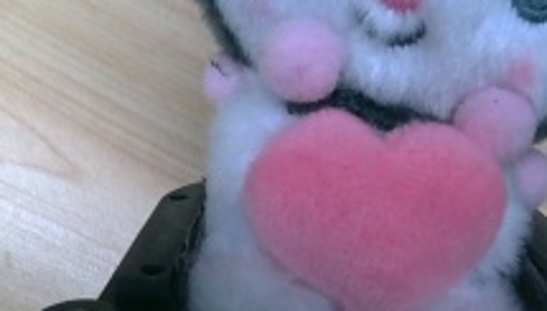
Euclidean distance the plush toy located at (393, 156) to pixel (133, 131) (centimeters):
9.6
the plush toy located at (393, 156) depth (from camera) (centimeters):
6.9
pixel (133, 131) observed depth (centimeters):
14.9
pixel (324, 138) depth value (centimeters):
7.0
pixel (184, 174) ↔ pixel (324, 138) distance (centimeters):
8.5
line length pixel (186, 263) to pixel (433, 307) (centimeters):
3.5
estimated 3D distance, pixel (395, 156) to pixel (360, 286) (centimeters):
1.7
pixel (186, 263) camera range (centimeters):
8.1
